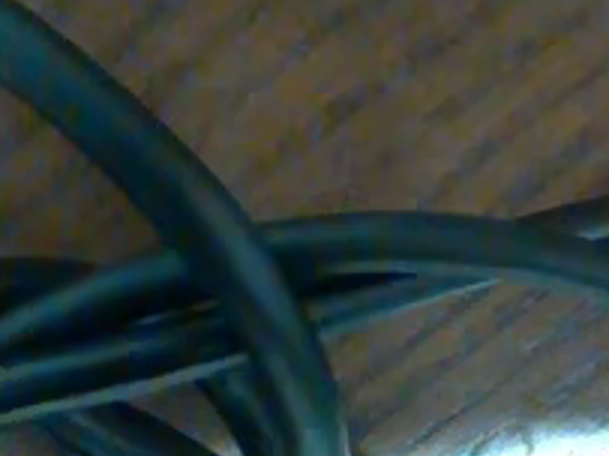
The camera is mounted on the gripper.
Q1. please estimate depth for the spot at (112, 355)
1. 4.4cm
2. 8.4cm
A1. 2. 8.4cm

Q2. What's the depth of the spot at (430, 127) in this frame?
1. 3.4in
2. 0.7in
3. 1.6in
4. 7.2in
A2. 1. 3.4in

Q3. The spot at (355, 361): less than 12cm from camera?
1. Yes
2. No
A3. 1. Yes

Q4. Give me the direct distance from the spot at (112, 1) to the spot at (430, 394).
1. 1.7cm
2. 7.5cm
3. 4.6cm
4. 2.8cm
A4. 3. 4.6cm

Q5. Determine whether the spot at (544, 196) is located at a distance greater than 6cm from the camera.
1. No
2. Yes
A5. 2. Yes

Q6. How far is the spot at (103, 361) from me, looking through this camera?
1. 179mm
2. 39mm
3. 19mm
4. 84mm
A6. 4. 84mm

